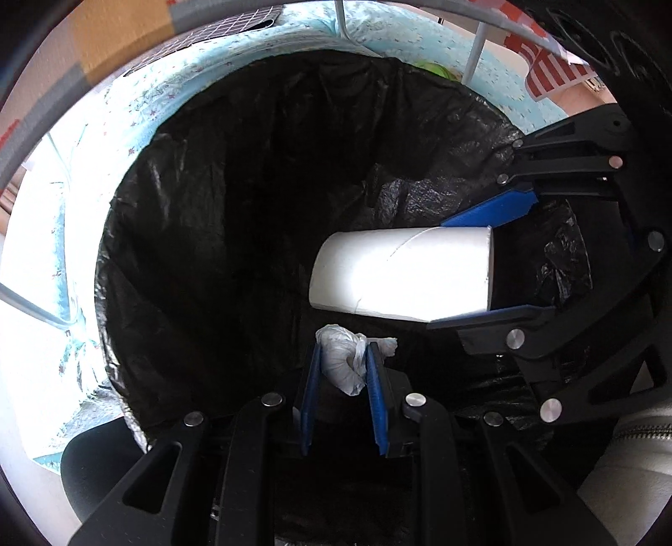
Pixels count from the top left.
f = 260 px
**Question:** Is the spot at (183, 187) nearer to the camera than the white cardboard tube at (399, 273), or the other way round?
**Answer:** spot at (183, 187)

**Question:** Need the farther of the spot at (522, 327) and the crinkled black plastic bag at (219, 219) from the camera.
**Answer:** crinkled black plastic bag at (219, 219)

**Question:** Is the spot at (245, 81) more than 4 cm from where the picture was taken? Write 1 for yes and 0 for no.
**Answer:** 1

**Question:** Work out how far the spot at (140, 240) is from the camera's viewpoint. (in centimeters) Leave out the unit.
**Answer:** 7.5

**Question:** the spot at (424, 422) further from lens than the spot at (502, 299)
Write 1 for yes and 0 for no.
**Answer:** 0

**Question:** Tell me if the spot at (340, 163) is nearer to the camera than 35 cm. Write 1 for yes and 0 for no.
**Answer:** 1

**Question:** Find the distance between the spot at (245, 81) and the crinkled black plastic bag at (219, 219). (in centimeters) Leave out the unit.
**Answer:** 6.7

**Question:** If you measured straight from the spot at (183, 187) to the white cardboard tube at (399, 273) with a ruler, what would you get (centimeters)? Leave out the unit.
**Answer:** 10.1

